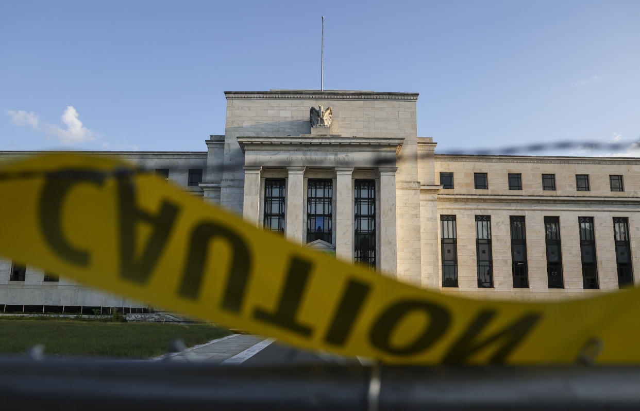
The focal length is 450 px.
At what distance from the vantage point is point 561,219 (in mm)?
45125

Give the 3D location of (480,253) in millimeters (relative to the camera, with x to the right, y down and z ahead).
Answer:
(15577, 4665, 44281)

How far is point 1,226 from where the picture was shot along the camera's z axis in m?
1.52

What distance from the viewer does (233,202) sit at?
4112cm

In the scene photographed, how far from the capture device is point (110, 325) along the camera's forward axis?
29.1 metres

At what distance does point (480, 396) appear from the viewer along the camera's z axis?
1.58 m

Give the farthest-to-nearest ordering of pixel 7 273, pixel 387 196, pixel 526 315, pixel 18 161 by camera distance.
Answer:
pixel 7 273 > pixel 387 196 > pixel 526 315 > pixel 18 161

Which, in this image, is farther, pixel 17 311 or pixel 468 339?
pixel 17 311

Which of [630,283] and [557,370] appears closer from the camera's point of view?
[557,370]

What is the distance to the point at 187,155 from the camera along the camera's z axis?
156 ft

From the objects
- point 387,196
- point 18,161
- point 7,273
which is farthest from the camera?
point 7,273

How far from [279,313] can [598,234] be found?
51.4 metres

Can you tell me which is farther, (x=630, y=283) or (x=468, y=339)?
(x=630, y=283)

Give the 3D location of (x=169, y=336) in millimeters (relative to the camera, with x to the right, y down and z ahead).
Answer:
(-6337, 5543, 19188)

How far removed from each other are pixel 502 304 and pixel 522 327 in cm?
11

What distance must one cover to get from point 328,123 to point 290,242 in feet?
133

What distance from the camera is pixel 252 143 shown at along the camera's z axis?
124 feet

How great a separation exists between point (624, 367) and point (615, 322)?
0.64 feet

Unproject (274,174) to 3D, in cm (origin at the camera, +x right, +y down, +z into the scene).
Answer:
(-396, -276, 3991)

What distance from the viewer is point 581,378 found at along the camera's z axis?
1.60 m

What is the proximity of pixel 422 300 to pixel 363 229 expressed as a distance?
37723 millimetres

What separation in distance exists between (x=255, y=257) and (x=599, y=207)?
52.1 meters

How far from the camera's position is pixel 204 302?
1.59 meters
